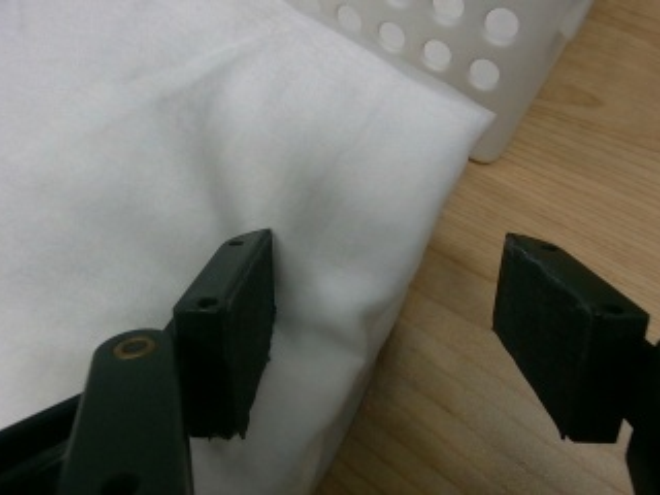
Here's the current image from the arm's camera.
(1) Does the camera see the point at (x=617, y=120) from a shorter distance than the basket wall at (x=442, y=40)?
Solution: No.
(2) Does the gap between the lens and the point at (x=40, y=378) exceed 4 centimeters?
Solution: Yes.
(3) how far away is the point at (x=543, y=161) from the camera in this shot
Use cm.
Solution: Approx. 15.9 centimeters.
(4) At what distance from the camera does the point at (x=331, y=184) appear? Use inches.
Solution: Approx. 3.6 inches.
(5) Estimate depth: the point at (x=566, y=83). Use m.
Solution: Approx. 0.179 meters.
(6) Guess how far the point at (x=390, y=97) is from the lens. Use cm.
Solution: Approx. 9.8 centimeters.
